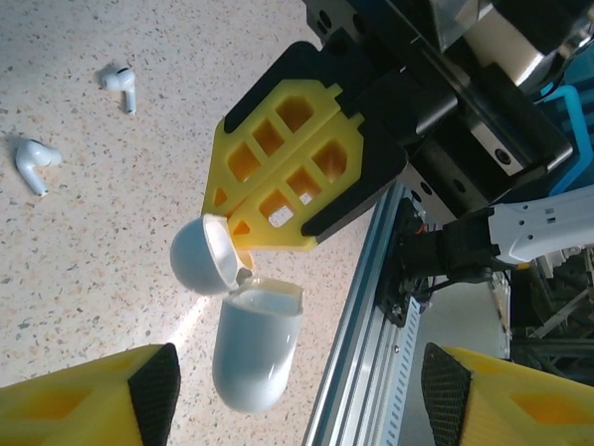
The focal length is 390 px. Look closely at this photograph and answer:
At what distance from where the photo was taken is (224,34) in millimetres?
375

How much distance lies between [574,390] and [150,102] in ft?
1.014

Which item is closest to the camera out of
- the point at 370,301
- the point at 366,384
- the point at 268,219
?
the point at 268,219

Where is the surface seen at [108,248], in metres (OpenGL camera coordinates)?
(-0.124, -0.017, -0.254)

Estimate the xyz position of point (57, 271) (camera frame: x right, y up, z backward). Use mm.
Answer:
(-143, -29, -229)

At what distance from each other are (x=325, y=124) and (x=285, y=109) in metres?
0.015

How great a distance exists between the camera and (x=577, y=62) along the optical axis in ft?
1.940

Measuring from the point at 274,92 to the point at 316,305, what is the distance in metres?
0.314

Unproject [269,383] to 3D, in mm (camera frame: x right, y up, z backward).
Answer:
(-7, -42, -102)

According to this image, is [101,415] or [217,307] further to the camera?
[217,307]

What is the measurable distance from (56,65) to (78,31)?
34 millimetres

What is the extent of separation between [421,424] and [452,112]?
53.0cm

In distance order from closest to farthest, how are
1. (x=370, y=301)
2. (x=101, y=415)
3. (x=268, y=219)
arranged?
1. (x=101, y=415)
2. (x=268, y=219)
3. (x=370, y=301)

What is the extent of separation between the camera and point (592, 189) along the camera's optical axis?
15.29 inches

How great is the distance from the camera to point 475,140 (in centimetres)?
12.7

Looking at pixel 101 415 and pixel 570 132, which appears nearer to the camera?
pixel 101 415

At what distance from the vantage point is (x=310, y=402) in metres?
0.372

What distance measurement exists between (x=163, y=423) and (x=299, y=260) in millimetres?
315

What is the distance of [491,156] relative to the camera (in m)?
0.126

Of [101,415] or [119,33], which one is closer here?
[101,415]

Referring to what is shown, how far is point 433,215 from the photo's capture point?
0.162 meters

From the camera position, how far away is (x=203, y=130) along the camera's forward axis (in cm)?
33.4

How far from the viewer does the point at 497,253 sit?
44.2 centimetres
